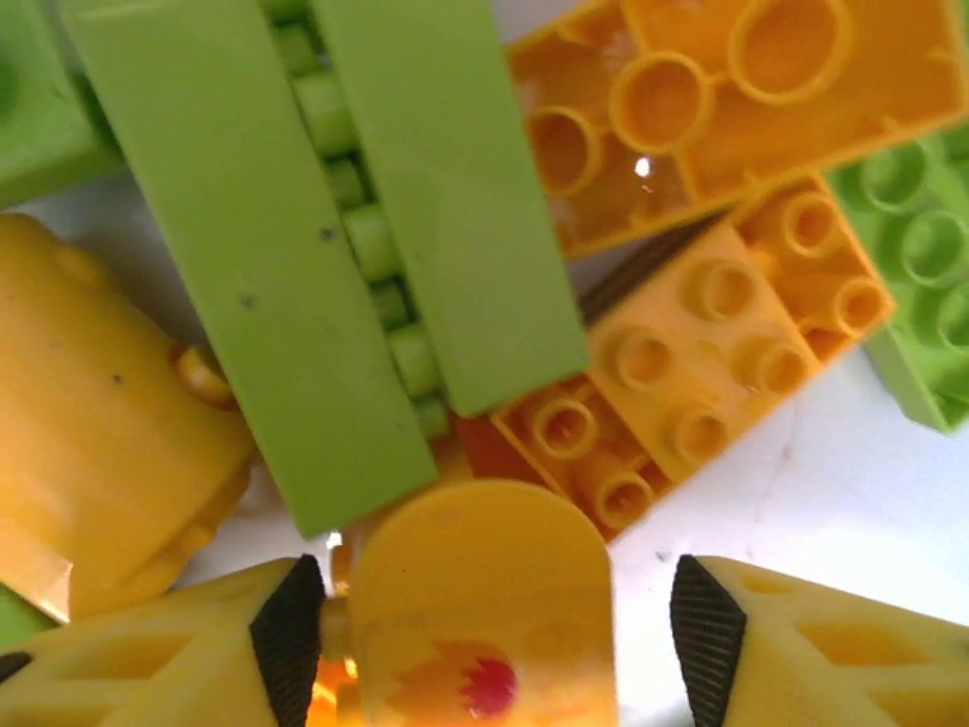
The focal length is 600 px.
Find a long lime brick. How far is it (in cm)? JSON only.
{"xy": [186, 74], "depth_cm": 6.4}
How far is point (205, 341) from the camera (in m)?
0.099
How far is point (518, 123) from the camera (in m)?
0.070
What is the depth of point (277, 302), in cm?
7.0
